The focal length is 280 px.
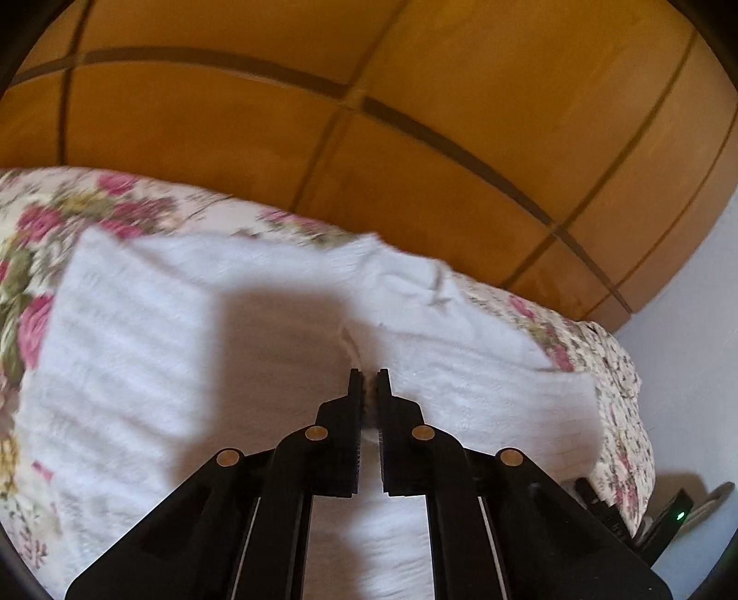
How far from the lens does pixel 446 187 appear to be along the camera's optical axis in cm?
33.0

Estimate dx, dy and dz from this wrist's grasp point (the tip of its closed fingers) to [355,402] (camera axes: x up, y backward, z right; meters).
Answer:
(0.002, 0.035, -0.005)

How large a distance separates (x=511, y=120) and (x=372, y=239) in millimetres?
236

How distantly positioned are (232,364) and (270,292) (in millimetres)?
56

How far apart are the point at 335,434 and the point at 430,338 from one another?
0.159 metres

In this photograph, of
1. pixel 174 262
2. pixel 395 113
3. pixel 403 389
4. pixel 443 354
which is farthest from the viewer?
pixel 395 113

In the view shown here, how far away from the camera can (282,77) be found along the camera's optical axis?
205mm

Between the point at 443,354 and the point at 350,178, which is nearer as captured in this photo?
the point at 443,354

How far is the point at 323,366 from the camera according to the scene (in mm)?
168

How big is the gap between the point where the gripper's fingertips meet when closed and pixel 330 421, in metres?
0.047

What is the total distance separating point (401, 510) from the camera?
0.427 feet

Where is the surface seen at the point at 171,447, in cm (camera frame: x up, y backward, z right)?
(-6.5, -9.8, -9.3)

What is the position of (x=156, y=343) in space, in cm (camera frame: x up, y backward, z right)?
(-1.8, -11.3, -10.7)

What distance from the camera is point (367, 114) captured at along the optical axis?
0.251 meters

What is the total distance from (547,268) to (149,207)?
0.617 metres

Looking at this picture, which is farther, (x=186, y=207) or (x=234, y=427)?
(x=186, y=207)

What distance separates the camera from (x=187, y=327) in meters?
0.129

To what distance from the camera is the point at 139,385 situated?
10.0 cm

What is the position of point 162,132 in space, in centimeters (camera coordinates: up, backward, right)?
(20.0, -21.1, -23.5)

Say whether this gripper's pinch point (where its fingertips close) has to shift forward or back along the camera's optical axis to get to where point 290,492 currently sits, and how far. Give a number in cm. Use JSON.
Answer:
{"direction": "back", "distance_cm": 7.6}

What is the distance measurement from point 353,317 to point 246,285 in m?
0.078

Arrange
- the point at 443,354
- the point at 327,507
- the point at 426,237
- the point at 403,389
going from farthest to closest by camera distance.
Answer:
the point at 426,237 > the point at 443,354 > the point at 403,389 > the point at 327,507

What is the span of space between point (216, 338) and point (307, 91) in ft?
0.823

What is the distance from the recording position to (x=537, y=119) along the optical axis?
0.252m

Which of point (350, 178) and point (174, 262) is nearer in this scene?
point (174, 262)

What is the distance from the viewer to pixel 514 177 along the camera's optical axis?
0.321 metres

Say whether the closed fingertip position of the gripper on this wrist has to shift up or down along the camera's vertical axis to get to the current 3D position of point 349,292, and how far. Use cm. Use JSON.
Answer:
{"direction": "up", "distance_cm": 4.7}
